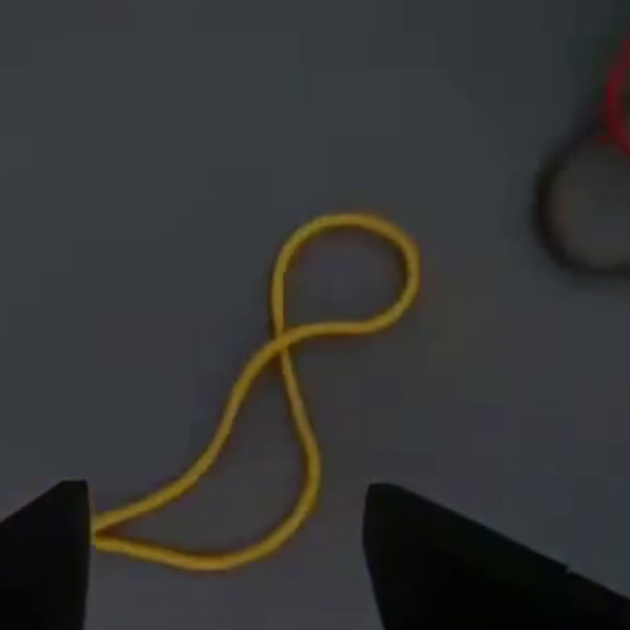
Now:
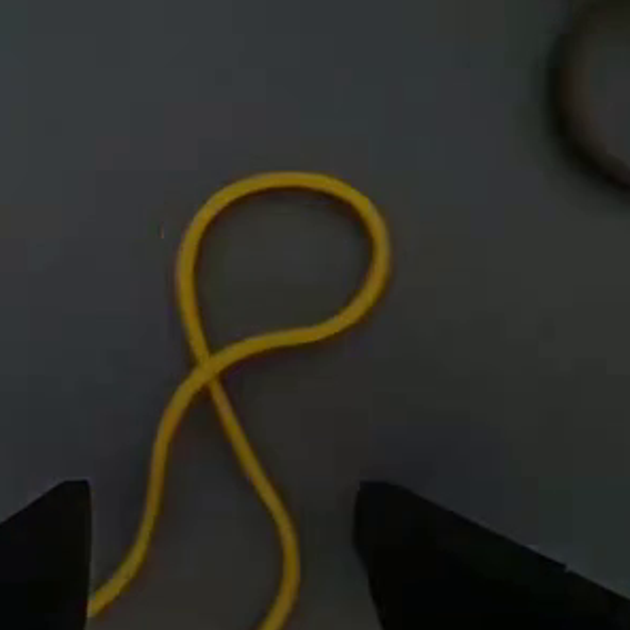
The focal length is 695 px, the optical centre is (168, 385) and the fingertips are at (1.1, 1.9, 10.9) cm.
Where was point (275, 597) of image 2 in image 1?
[296, 505]
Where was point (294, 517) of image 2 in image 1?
[321, 451]
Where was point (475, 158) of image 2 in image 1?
[483, 231]
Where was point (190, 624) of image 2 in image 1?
[232, 518]
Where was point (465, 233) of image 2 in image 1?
[468, 277]
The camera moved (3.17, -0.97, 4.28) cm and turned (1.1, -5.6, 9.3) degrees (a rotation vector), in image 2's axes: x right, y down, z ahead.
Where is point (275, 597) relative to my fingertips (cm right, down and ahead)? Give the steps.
Same point in image 1: (296, 505)
Lens distortion: small
Without the rotation = (296, 505) rotated by (-1.1, 5.6, -9.3) degrees = (388, 493)
Disparity in x = 388 - 275 = 113 px
Pixels from centre = 388 - 168 = 220 px
Depth = (focal length * move right - pixels from centre * move ahead) / disparity = (695 * 3.17 - 220 * 4.28) / 113 = (2203.15 - 941.6) / 113 = 1261.55 / 113 = 11.2 cm
Right of the camera = (x - centre x) * depth / focal length = (275 - 168) * 11.2 / 695 = 1.7 cm
Down from the camera = (y - centre y) * depth / focal length = (597 - 385) * 11.2 / 695 = 3.4 cm
Offset = (right, down, depth) - fingertips = (1.7, 3.4, 11.2) - (1.1, 1.9, 10.9) = (0.6, 1.5, 0.3) cm
Between the fingers? maybe
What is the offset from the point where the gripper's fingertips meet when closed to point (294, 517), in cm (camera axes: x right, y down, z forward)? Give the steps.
Same point in image 1: (321, 451)
Lens distortion: small
Without the rotation = (321, 451) rotated by (-1.1, 5.6, -9.3) degrees = (404, 434)
Disparity in x = 404 - 294 = 110 px
Pixels from centre = 404 - 168 = 236 px
Depth = (focal length * move right - pixels from centre * move ahead) / disparity = (695 * 3.17 - 236 * 4.28) / 110 = (2203.15 - 1010.08) / 110 = 1193.07 / 110 = 10.8 cm
Right of the camera = (x - centre x) * depth / focal length = (294 - 168) * 10.8 / 695 = 2.0 cm
Down from the camera = (y - centre y) * depth / focal length = (517 - 385) * 10.8 / 695 = 2.1 cm
Offset = (right, down, depth) - fingertips = (2.0, 2.1, 10.8) - (1.1, 1.9, 10.9) = (0.9, 0.2, -0.1) cm
Between the fingers? yes
